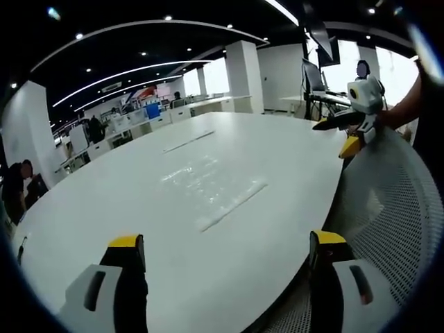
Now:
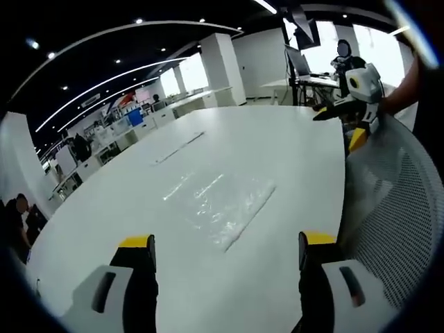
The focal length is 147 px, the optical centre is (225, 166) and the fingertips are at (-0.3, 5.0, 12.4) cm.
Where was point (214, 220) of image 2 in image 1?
[203, 204]
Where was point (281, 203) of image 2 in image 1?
[268, 199]
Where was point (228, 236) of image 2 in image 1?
[210, 219]
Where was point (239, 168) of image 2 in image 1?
[238, 164]
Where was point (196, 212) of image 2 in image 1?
[188, 196]
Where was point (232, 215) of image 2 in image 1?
[219, 202]
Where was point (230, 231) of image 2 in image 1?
[213, 215]
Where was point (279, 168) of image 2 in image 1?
[274, 169]
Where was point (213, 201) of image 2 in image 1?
[206, 188]
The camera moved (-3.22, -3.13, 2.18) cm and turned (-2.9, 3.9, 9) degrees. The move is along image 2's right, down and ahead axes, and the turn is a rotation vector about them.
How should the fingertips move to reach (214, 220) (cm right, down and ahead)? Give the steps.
Match in image 1: (203, 204)
Lens distortion: small
Corrected for the turn = (203, 204) rotated by (2.9, -3.9, -9) degrees = (199, 200)
Shift in y = 200 - 220 = -20 px
Pixels from centre = 200 - 166 = 34 px
Depth = (focal length × move down - pixels from centre × move ahead) / shift = (147 × (-3.13) - 34 × 2.18) / (-20) = (-460.11 - 74.12) / (-20) = -534.23 / (-20) = 26.7 cm
Right of the camera ≈ -2.0 cm
Down from the camera ≈ 10.3 cm
From the fingertips = (right, down, depth) - fingertips = (-2.0, 10.3, 26.7) - (-0.3, 5.0, 12.4) = (-1.7, 5.3, 14.3) cm
Would the fingertips close on that exact spot? no
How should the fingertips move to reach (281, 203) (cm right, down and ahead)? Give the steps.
Match in image 1: (268, 199)
Lens distortion: too large to triangulate
Depth ≈ 25.0 cm
Right of the camera ≈ 10.3 cm
Down from the camera ≈ 6.9 cm
From the fingertips = (right, down, depth) - fingertips = (10.3, 6.9, 25.0) - (-0.3, 5.0, 12.4) = (10.6, 1.9, 12.6) cm
Would the fingertips close on that exact spot? no
